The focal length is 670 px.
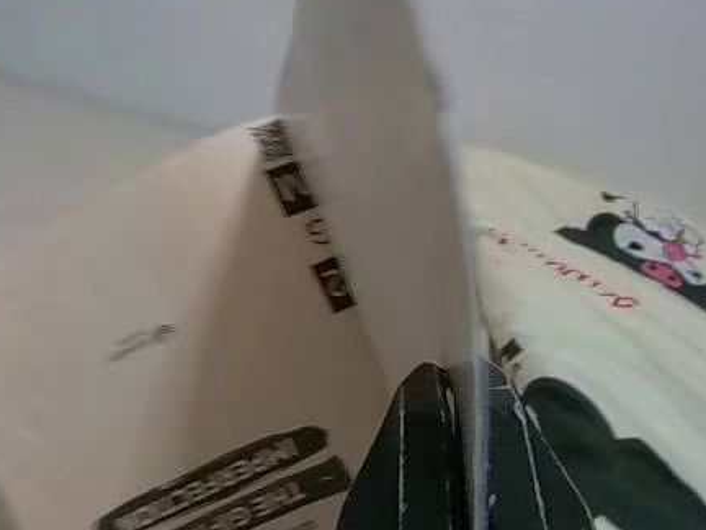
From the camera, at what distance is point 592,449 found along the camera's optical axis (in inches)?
14.24

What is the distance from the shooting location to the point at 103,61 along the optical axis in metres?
0.87

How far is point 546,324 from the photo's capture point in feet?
1.58

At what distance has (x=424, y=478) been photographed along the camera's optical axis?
7.5 cm

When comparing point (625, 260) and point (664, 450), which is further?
point (625, 260)

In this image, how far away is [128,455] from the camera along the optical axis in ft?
0.50

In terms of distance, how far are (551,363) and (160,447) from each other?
33.3 cm

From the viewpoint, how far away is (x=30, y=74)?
2.888 ft

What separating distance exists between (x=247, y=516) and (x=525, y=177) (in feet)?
2.41

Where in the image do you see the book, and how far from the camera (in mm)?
(201, 419), 149 mm

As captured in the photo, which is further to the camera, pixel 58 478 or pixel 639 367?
pixel 639 367

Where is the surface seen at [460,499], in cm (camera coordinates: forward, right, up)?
(7.4, 1.2, -2.6)

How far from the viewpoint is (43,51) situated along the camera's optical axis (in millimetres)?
873

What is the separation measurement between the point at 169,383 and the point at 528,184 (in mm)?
710

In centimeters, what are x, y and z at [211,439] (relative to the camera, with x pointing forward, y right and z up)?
(14.7, -3.1, -3.8)

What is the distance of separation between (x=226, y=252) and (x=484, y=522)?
4.07 inches

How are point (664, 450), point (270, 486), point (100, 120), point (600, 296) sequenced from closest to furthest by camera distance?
point (270, 486)
point (664, 450)
point (600, 296)
point (100, 120)

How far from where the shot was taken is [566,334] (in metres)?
0.47
